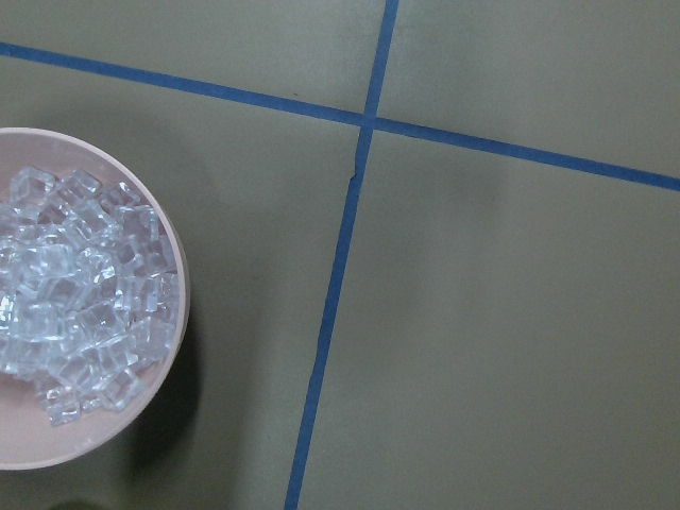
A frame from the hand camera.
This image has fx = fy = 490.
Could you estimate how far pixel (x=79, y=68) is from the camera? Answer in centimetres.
Approximately 40.9 centimetres.
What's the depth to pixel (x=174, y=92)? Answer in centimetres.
Its depth is about 40.8 centimetres.
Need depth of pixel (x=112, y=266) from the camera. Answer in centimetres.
34.2 centimetres, roughly.
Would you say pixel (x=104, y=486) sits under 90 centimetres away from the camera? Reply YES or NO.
YES
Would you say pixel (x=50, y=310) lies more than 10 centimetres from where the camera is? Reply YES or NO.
YES
